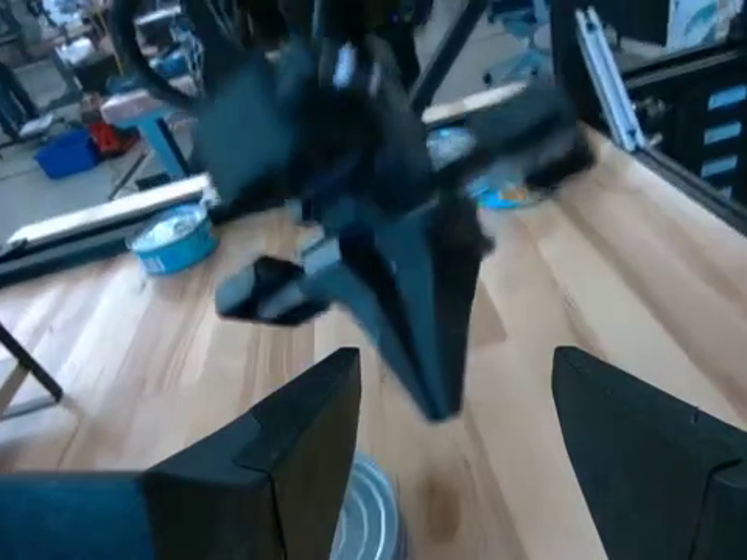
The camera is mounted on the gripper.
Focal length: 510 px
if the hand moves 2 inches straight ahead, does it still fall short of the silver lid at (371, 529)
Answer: Yes.
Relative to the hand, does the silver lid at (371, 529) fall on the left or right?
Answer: Left.
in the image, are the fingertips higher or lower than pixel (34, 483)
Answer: Higher.
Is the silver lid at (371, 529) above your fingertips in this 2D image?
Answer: No.
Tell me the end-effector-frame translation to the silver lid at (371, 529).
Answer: Left by 1.3 inches, down by 5.2 inches, forward by 3.3 inches.
